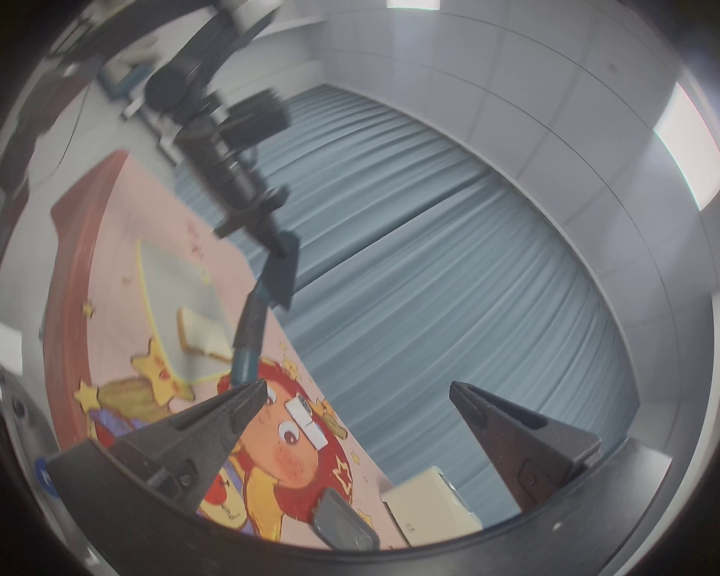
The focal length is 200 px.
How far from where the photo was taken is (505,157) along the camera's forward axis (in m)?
1.210

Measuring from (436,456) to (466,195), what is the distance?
1797 mm

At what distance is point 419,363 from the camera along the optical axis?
1012mm

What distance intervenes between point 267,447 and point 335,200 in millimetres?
1494

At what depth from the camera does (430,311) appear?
1093 millimetres

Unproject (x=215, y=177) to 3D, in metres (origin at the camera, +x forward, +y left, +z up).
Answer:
(0.156, 0.151, 0.114)

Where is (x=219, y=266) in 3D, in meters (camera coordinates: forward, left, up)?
(0.472, 0.396, 0.058)

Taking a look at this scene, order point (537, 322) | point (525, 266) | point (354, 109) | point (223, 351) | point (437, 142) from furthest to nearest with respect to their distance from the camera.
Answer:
1. point (354, 109)
2. point (437, 142)
3. point (525, 266)
4. point (537, 322)
5. point (223, 351)

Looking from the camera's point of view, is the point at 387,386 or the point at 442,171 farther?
the point at 442,171

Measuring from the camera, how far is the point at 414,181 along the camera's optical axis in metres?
1.412

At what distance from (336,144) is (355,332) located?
177.7cm

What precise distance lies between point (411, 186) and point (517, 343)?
4.382 ft

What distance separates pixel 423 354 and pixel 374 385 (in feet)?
1.059

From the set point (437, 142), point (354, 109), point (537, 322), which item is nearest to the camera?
point (537, 322)

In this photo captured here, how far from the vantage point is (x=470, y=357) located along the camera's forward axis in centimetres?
98.7

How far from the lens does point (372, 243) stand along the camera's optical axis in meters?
1.258

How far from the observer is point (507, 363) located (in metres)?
0.946

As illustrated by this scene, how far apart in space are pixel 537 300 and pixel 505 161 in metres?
1.179

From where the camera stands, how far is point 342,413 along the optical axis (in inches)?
38.76

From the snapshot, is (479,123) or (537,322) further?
(479,123)

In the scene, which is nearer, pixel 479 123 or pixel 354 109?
pixel 479 123

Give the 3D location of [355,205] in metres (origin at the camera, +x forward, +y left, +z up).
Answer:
(1.375, 0.039, 0.603)

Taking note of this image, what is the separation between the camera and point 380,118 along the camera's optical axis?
178.5cm
